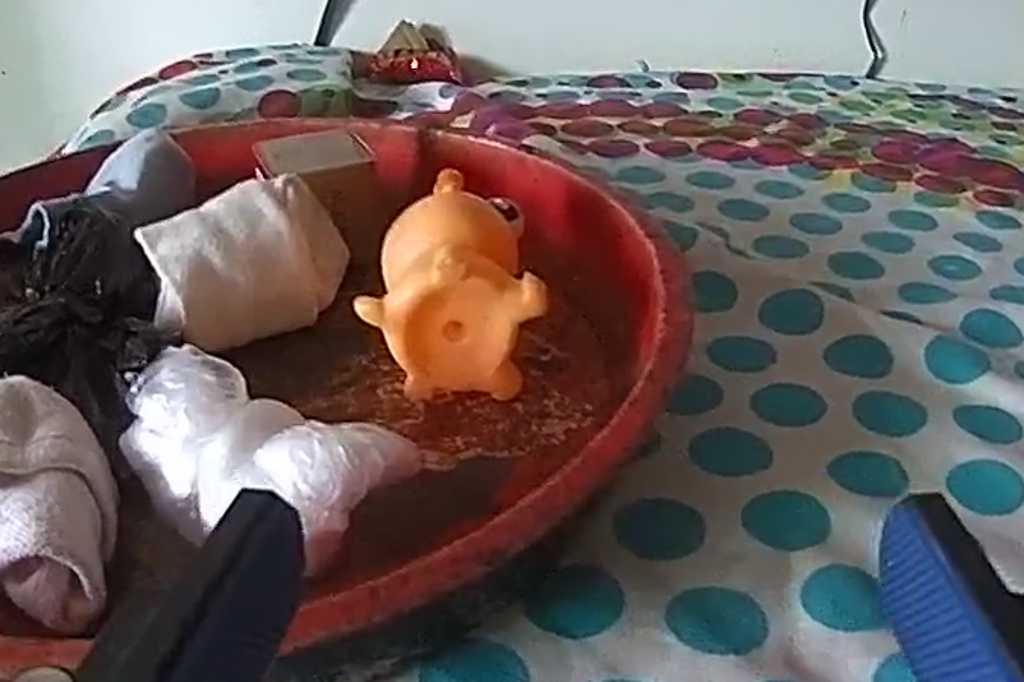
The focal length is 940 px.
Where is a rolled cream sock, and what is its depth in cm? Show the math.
Position in the image: (245, 260)
Endpoints: (223, 191), (269, 338)
Apparent size = √((269 - 223)² + (338 - 191)²) = 154 px
Actual size ≈ 5.4 cm
Distance from the camera = focal length × actual size / apparent size = 940 × 5.4 / 154 = 33.0 cm
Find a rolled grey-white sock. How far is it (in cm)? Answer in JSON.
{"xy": [29, 518], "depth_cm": 18.6}
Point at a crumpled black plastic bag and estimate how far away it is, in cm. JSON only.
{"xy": [67, 313], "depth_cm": 28.2}
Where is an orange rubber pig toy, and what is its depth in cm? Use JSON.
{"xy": [455, 313], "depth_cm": 28.1}
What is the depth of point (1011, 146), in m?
0.538
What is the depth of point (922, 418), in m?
0.287
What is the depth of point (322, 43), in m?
0.641
